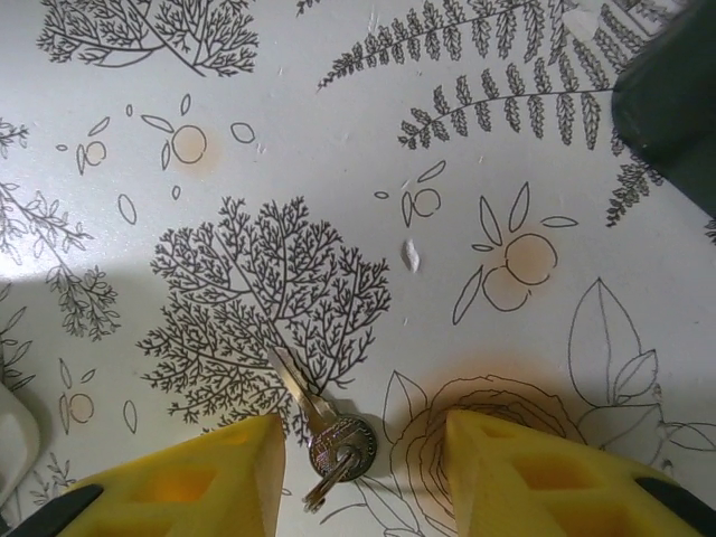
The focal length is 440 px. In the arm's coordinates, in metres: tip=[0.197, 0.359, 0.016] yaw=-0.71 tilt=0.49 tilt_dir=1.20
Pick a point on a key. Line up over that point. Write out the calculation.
Key: at (333, 436)
Going straight down, the gripper lands at: (369, 429)
Error right in the picture ≈ -0.008 m
Error up in the picture ≈ -0.002 m
Picture right, in the arm's axes = (cos(yaw), sin(yaw)) = (cos(-0.71), sin(-0.71)) = (0.758, -0.652)
Picture up, in the arm's axes = (-sin(yaw), cos(yaw)) = (0.652, 0.758)
Move = error right × picture right + error up × picture up = -0.008 × (0.758, -0.652) + (-0.002) × (0.652, 0.758) = (-0.007, 0.004) m
New position = tip + move = (0.197, 0.359) + (-0.007, 0.004) = (0.190, 0.363) m
Length of the move = √((-0.007)² + 0.004²) = 0.008 m
Lined up before the move (within 0.02 m)? 0.008 < 0.02, so yes
